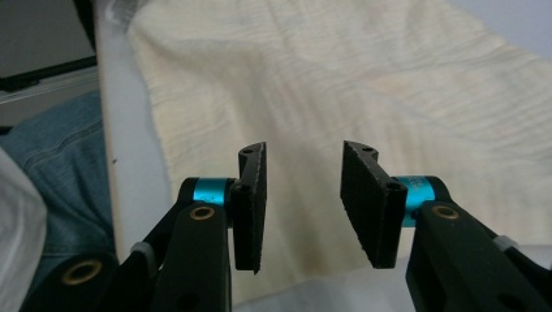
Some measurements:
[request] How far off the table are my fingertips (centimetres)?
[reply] 4.8cm
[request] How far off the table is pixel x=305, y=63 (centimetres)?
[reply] 0.0cm
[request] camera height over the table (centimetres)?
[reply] 14.5cm
